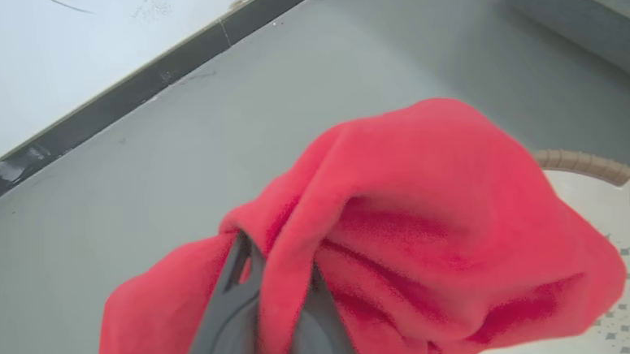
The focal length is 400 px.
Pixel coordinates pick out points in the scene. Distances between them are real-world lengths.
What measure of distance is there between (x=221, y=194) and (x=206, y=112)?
0.13m

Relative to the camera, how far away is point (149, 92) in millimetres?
555

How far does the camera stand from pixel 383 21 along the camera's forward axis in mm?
551

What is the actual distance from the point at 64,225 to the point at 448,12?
1.865 ft

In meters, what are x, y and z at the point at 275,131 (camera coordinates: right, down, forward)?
(-0.048, -0.056, 0.490)

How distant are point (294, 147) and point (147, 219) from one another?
0.20 meters

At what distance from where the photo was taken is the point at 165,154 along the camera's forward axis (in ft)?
1.65

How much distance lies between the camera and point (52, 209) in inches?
19.27

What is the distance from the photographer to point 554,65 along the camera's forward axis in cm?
46.4

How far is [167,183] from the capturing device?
1.570ft

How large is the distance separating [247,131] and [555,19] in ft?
1.14

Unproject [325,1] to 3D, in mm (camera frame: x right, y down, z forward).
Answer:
(16, -262, 594)

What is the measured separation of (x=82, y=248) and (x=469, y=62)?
0.52 m

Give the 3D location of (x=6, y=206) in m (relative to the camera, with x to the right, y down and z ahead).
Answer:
(-0.427, 0.042, 0.508)

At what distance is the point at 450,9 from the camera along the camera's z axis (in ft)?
1.77

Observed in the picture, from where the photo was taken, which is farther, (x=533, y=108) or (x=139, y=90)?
(x=139, y=90)

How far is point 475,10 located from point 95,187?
0.55 m

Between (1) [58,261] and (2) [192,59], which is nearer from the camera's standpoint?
(1) [58,261]

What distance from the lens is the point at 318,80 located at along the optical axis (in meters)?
0.52

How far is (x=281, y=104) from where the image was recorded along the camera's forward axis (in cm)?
51.0
